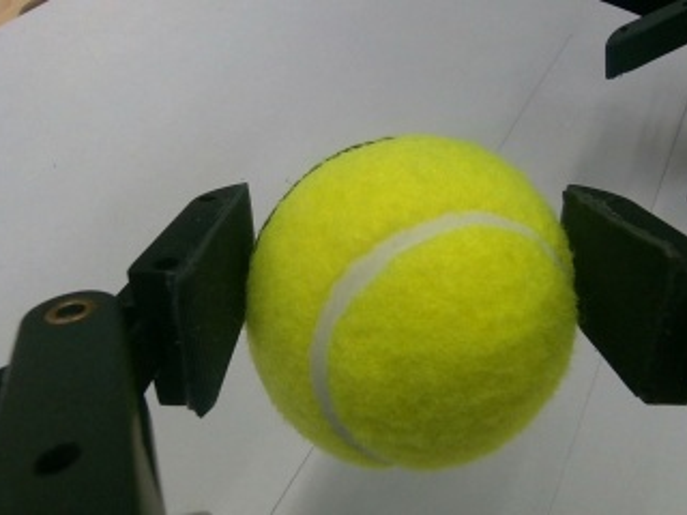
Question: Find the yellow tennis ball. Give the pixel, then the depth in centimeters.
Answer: (x=408, y=299), 7.7 cm

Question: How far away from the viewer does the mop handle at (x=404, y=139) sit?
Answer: I don't see the mop handle anywhere in the frame.

